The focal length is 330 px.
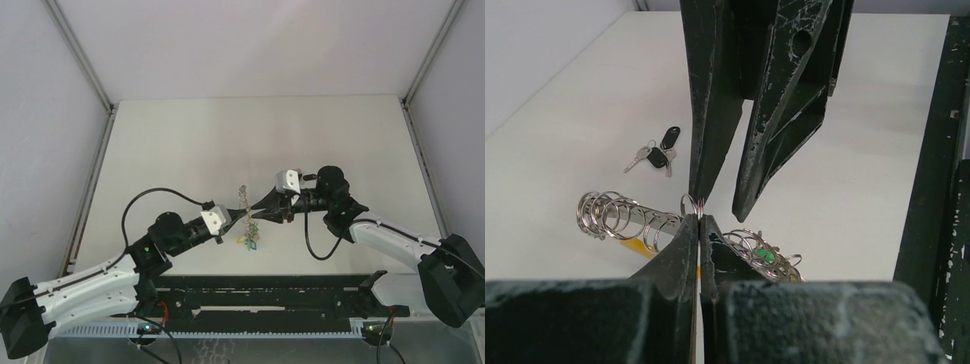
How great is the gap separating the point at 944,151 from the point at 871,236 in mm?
159

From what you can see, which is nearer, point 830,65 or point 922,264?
point 830,65

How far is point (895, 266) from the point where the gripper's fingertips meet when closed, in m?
0.254

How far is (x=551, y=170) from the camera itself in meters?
0.497

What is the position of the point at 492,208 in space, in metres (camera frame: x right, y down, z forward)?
(-0.356, 0.040, 0.467)

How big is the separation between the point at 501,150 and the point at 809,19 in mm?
610

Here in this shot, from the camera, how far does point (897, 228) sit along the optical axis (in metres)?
0.346

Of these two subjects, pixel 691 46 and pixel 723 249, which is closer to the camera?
pixel 723 249

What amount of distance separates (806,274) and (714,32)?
0.261 m

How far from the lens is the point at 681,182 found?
433mm

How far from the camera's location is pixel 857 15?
604 millimetres

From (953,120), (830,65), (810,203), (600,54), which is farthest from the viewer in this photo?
(600,54)

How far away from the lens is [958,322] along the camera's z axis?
0.931 ft

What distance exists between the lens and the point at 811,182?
0.399m

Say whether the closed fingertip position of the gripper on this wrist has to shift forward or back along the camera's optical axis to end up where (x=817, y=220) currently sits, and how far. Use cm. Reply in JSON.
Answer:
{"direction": "forward", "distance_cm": 21.8}

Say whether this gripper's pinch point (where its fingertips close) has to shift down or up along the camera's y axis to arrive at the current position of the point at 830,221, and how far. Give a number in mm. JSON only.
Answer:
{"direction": "down", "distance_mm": 24}

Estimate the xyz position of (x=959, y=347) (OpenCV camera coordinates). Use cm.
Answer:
(18.5, 13.3, 27.2)

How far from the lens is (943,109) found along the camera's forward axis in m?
0.446

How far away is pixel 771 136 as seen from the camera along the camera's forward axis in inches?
5.95

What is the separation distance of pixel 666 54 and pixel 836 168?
425 millimetres

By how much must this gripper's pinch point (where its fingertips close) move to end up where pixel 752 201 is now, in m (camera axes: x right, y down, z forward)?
(0.024, -0.009, 0.010)

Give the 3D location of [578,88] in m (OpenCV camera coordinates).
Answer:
(-0.296, -0.187, 0.633)

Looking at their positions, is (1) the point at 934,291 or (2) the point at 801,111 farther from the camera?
(1) the point at 934,291

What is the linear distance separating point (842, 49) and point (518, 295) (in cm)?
17.6

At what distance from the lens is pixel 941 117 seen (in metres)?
0.438

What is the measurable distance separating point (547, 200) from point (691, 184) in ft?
1.279

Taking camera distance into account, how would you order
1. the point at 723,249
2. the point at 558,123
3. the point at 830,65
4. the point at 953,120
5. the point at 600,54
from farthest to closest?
the point at 600,54, the point at 558,123, the point at 953,120, the point at 830,65, the point at 723,249
